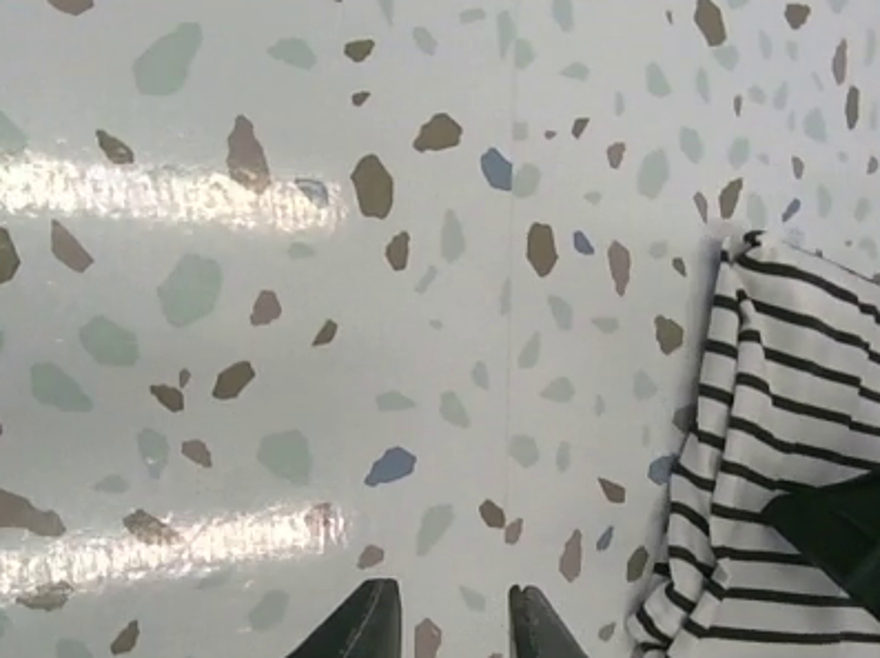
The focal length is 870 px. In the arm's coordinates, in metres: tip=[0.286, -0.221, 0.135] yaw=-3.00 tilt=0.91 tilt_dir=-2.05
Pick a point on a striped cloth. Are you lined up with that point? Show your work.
Striped cloth: at (819, 360)
Going straight down, the gripper lands at: (202, 489)
Offset right in the image ≈ 0.304 m
Offset up in the image ≈ 0.032 m
Image right, in the arm's axes = (cos(yaw), sin(yaw)) = (cos(-3.00), sin(-3.00)) = (-0.990, -0.141)
Image up, in the arm's axes = (-sin(yaw), cos(yaw)) = (0.141, -0.990)
Move = offset right × image right + offset up × image up = 0.304 × (-0.990, -0.141) + 0.032 × (0.141, -0.990) = (-0.296, -0.075) m
New position = tip + move = (0.286, -0.221) + (-0.296, -0.075) = (-0.010, -0.296) m
Length of the move = √((-0.296)² + (-0.075)²) = 0.305 m
Lined up (within 0.02 m)? 0.305 ≥ 0.02, so no
